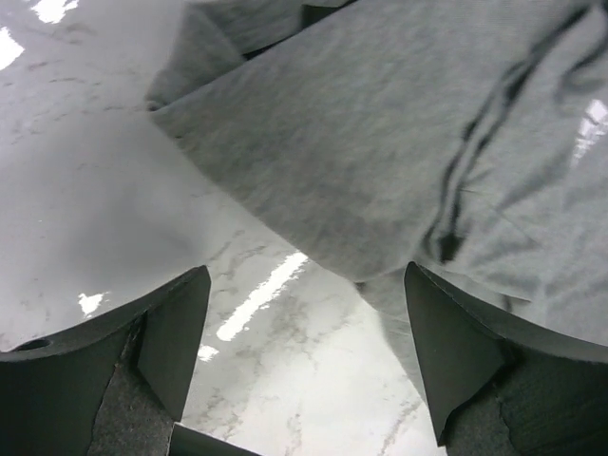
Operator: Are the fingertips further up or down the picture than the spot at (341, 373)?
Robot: up
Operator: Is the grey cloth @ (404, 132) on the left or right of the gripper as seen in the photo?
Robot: right
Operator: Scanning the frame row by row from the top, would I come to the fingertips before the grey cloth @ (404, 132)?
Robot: no
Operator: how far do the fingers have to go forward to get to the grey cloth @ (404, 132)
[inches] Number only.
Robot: 2.5
